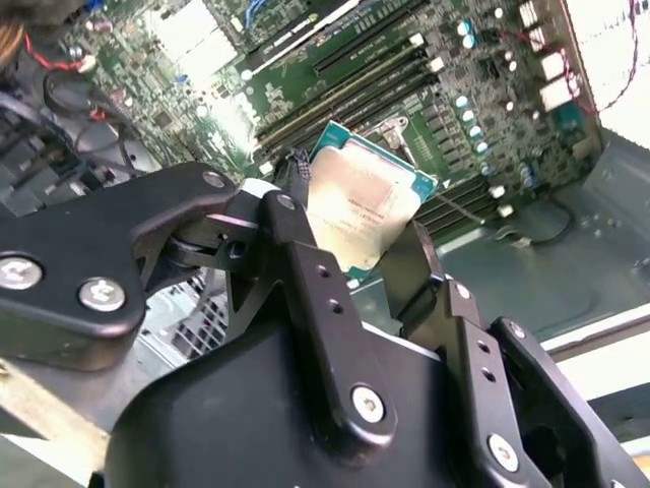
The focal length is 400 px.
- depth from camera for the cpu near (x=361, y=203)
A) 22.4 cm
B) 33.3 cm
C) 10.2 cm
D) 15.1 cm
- D)
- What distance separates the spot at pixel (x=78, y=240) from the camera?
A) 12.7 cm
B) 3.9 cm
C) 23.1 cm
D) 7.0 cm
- D)
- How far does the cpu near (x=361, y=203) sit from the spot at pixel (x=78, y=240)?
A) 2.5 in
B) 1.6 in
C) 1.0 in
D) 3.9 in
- D)
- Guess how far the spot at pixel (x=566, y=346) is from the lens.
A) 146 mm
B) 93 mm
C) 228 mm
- C)
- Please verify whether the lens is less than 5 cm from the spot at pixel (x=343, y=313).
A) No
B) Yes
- A)
